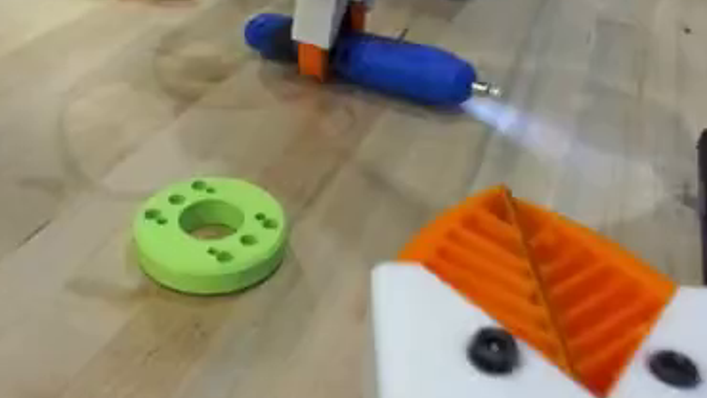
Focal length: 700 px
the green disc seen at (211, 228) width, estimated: 9 cm
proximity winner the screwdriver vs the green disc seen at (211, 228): The green disc
